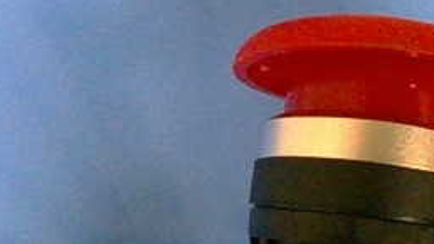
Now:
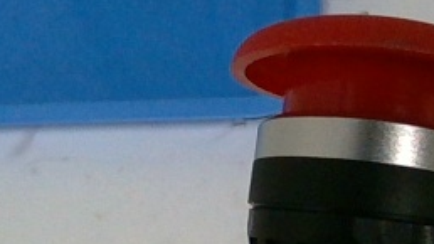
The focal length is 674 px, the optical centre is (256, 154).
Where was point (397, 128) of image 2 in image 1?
moved
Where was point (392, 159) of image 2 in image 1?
moved
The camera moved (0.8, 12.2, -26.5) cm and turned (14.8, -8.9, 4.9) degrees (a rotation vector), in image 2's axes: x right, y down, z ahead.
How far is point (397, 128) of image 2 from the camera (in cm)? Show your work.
In image 1: it moved, so can't triangulate
Estimated depth ≈ 7.8 cm
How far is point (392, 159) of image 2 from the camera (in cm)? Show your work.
In image 1: it moved, so can't triangulate
Estimated depth ≈ 7.7 cm
